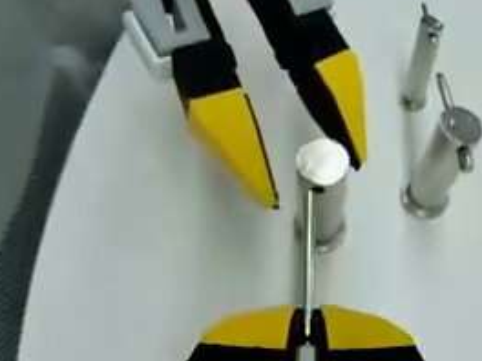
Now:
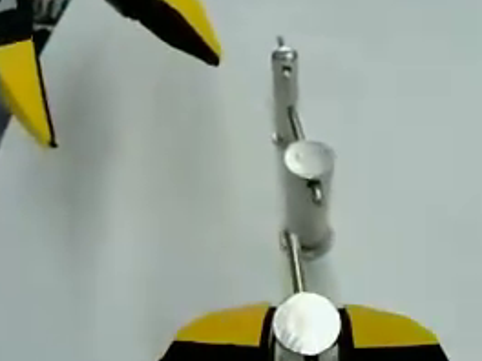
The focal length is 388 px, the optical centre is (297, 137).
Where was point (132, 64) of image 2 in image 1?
hidden
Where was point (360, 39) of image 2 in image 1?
[472, 15]
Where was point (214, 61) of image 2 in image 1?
moved
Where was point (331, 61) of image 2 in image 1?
[445, 32]
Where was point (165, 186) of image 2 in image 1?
[283, 127]
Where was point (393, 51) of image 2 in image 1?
out of view
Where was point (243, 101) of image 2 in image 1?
[362, 57]
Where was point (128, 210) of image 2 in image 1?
hidden
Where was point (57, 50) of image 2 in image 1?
out of view
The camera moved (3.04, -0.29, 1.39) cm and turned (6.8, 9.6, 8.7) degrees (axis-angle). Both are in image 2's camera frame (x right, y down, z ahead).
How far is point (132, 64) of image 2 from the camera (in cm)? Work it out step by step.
Match in image 1: hidden, so can't triangulate
Depth by eye ≈ 29.4 cm
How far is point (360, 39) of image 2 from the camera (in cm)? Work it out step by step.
Match in image 1: (472, 15)
Lens distortion: too large to triangulate
Depth by eye ≈ 31.4 cm
